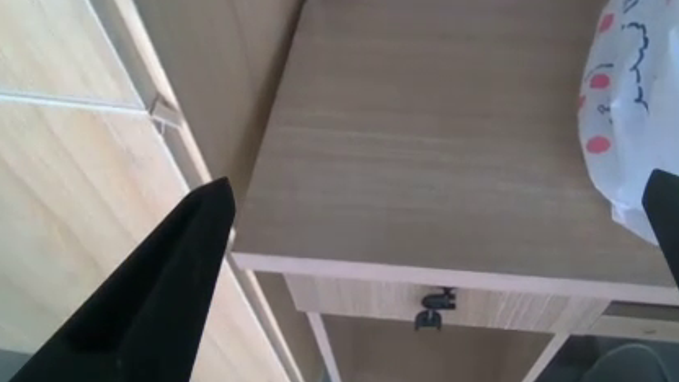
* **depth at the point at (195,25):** 40.0 centimetres
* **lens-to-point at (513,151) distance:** 47.8 centimetres
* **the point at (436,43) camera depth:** 57.0 centimetres
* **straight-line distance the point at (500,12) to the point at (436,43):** 9.1 centimetres
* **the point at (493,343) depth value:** 97.8 centimetres
